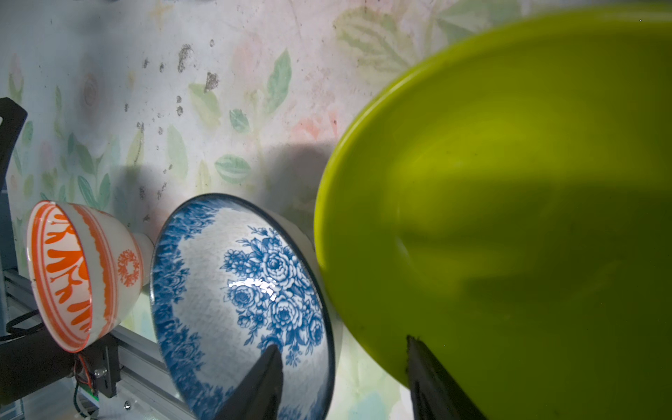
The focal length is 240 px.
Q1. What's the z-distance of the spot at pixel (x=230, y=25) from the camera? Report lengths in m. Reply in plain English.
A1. Measured from the camera, the spot at pixel (x=230, y=25) is 0.168 m away.

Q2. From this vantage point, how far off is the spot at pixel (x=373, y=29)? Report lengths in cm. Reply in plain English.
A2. The spot at pixel (x=373, y=29) appears at a camera distance of 12.6 cm.

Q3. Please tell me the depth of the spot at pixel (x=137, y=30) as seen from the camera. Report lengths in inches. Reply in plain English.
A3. Relative to the camera, the spot at pixel (x=137, y=30) sits at a depth of 8.4 in.

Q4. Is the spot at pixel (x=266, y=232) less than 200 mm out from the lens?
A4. yes

